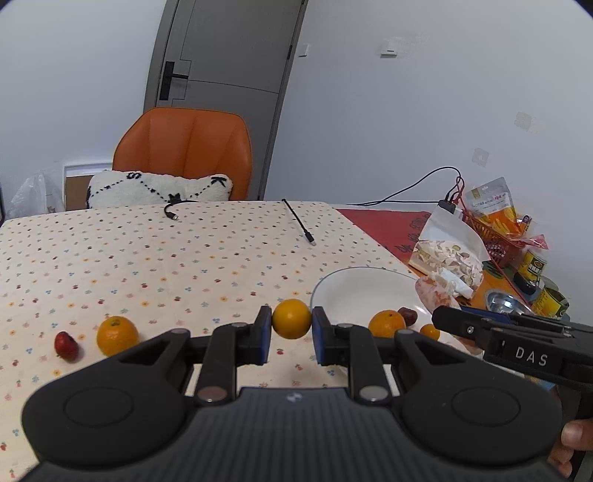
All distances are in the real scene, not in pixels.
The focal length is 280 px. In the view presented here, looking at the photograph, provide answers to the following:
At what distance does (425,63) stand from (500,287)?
33.95 inches

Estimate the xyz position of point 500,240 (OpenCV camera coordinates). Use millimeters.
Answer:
(558, -19, 591)

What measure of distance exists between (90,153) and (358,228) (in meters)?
1.555

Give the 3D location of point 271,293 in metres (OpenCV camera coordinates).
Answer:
(-0.027, 0.055, 0.328)

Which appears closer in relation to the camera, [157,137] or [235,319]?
[235,319]

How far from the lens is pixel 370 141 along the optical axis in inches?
43.93

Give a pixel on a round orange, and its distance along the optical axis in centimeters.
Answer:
(291, 319), 14.5 centimeters

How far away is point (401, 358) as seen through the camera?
0.087 meters

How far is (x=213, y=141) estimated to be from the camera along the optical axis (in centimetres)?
83.7

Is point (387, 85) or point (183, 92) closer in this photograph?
point (387, 85)

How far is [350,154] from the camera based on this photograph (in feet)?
4.035

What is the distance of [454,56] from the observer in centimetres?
69.3

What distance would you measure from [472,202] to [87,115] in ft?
6.080

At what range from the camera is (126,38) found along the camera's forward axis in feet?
3.194

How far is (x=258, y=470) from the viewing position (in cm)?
3.7

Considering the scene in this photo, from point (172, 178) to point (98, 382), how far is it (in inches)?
32.91

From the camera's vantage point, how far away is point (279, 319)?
0.479 ft

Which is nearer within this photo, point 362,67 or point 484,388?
point 484,388

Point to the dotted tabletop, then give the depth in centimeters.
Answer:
(148,260), 32.5 centimeters
